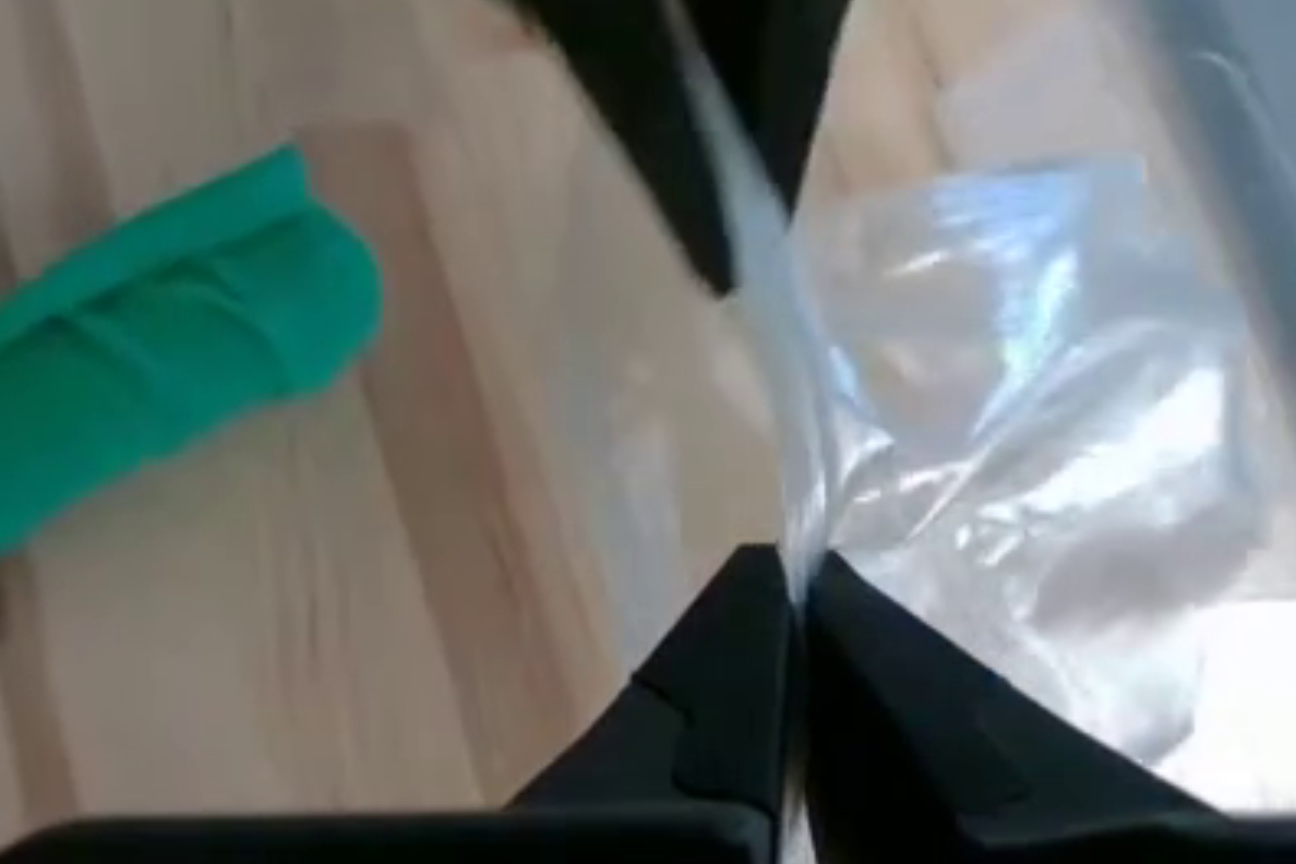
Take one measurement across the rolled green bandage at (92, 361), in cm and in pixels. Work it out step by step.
True span ≈ 4.1 cm
Opposite edges: (44, 268), (145, 463)
Span in pixels = √((145 - 44)² + (463 - 268)²) = 220 px
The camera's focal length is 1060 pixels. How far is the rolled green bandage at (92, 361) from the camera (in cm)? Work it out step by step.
Distance = focal length · true span / span in pixels = 1060 · 4.1 / 220 = 19.8 cm
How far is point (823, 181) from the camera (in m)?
0.354
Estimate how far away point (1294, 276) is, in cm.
30.8
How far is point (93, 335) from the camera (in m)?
0.201
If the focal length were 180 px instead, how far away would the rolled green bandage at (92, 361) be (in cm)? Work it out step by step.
Distance = focal length · true span / span in pixels = 180 · 4.1 / 220 = 3.4 cm
